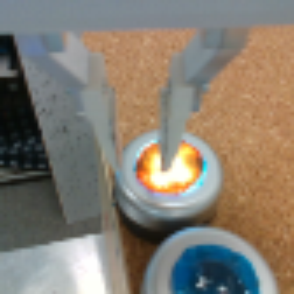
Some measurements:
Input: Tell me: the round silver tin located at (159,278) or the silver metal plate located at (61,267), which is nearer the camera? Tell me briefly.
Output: Should be the round silver tin.
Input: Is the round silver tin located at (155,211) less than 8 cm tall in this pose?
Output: Yes
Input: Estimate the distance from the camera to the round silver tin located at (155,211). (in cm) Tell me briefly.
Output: Estimated at 20.9 cm.
